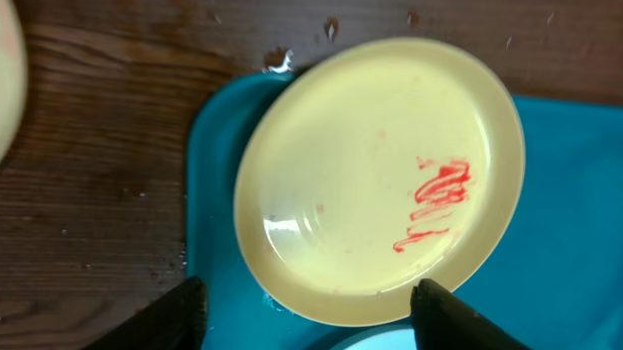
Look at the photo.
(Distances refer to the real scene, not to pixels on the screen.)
How far off is pixel column 445, row 97 from pixel column 270, row 92? Answer: 10.6 cm
How far off is pixel column 110, row 151 from pixel column 454, row 182? Answer: 21.8 cm
How far off is pixel column 15, row 242 from pixel column 246, row 87? Answer: 16.3 cm
